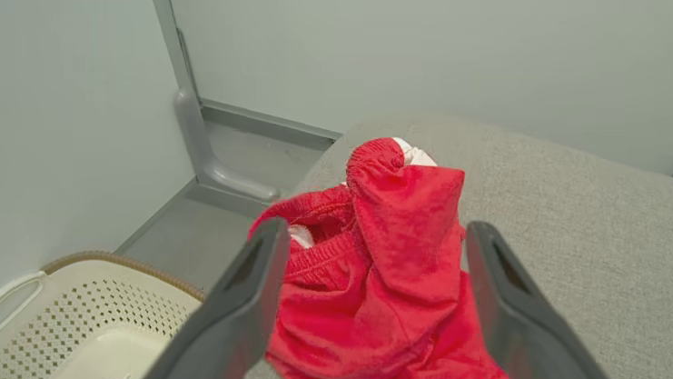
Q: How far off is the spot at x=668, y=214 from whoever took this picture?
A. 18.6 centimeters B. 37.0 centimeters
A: B
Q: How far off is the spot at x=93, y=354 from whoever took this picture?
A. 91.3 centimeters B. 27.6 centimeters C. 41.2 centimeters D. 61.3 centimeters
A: D
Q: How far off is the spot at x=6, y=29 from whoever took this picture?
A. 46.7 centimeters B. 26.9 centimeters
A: A
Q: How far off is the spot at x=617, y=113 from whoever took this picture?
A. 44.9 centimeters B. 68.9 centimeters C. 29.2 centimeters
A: B
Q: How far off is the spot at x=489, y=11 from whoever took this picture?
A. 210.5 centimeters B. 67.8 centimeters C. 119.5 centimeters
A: B
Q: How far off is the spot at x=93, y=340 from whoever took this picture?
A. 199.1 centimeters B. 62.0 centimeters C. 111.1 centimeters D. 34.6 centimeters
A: B
